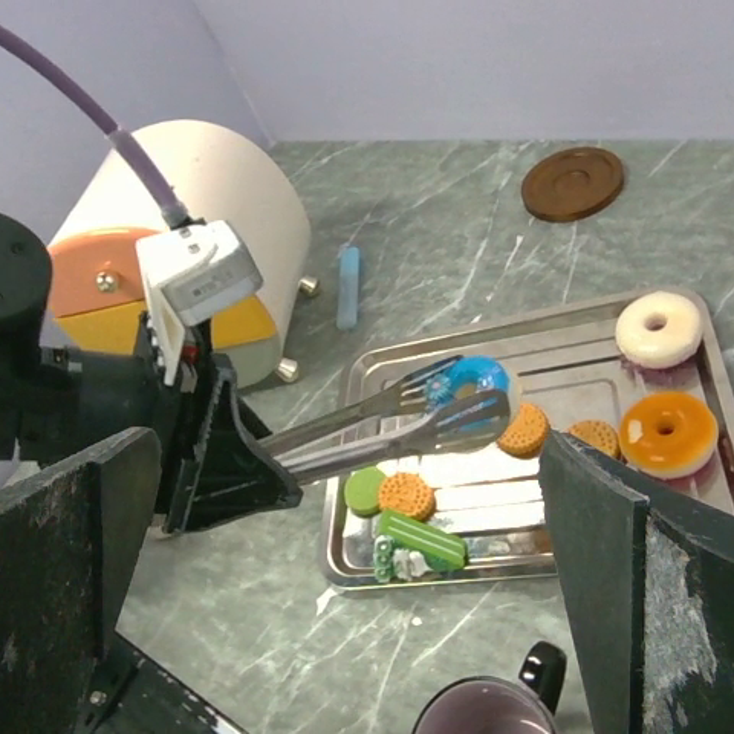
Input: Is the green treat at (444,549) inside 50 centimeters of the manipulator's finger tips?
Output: Yes
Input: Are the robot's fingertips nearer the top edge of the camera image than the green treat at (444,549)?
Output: Yes
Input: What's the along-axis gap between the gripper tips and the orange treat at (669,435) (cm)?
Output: 20 centimeters
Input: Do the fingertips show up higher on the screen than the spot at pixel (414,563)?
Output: Yes
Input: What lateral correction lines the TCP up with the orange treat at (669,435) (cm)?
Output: Right by 23 centimeters
